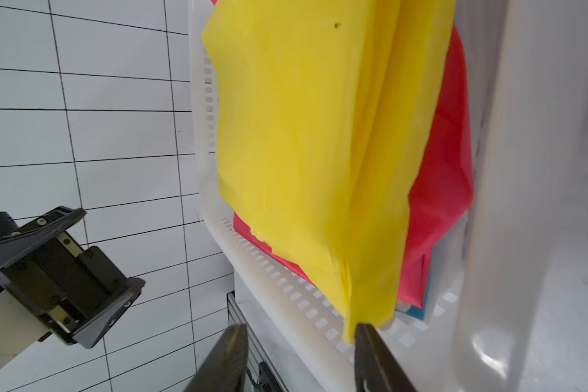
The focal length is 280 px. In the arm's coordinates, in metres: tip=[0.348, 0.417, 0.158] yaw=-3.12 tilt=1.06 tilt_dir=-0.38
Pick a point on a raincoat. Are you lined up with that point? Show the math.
Raincoat: pixel (299, 105)
Where the gripper would land if it went straight down: (357, 319)
Error right in the image ≈ -0.038 m
Error up in the image ≈ 0.080 m
Image right, in the arm's axes = (cos(yaw), sin(yaw)) = (cos(-3.12), sin(-3.12)) = (-1.000, -0.022)
Image up, in the arm's axes = (-sin(yaw), cos(yaw)) = (0.022, -1.000)
Move = error right * image right + error up * image up = -0.038 * (-1.000, -0.022) + 0.080 * (0.022, -1.000) = (0.040, -0.079) m
Target = tip + move = (0.348, 0.417) + (0.040, -0.079) = (0.388, 0.338) m
Length of the move = sqrt(0.040^2 + (-0.079)^2) = 0.089 m
Lined up (within 0.02 m)? 0.089 >= 0.02, so no
